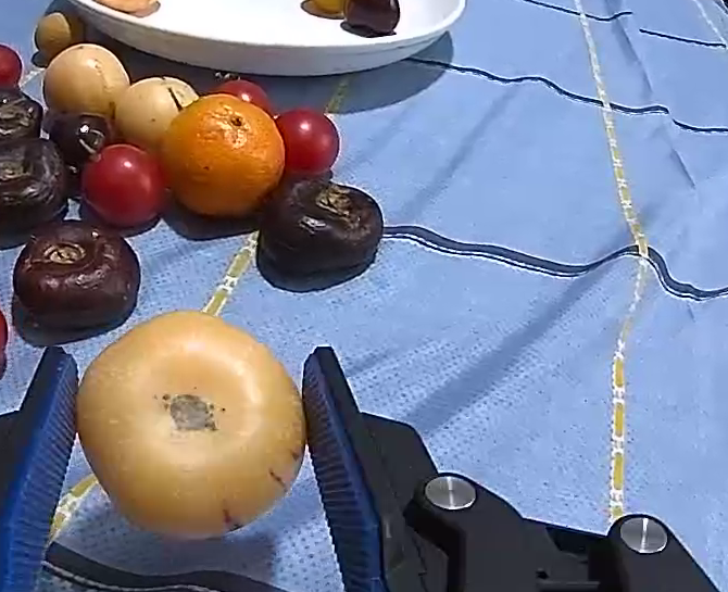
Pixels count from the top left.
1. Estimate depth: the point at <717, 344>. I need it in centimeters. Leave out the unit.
25
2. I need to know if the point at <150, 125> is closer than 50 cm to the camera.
yep
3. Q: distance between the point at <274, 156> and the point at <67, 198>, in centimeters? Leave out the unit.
8
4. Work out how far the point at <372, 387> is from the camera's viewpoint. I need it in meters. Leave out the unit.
0.21
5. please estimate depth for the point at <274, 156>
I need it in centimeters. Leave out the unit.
24
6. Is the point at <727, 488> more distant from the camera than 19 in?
nope
